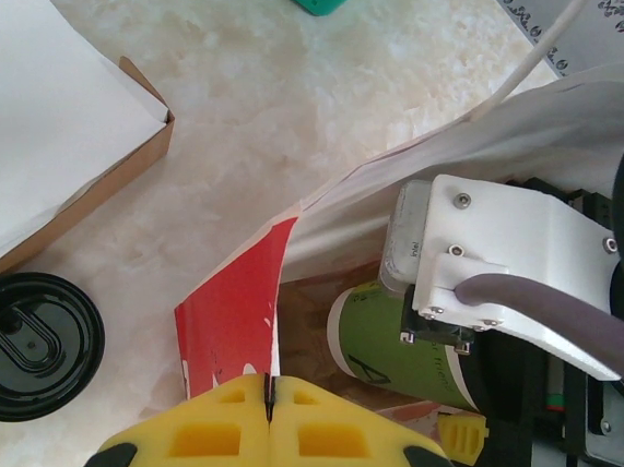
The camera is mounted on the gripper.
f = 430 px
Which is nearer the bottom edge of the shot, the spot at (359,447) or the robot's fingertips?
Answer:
the spot at (359,447)
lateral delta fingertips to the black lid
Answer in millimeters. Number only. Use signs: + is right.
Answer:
-158
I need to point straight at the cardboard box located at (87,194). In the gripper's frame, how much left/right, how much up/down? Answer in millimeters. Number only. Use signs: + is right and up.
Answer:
-121, -24
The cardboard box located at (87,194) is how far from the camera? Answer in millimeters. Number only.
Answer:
284
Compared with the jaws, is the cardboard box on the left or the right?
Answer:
left
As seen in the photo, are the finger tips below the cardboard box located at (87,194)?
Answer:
yes
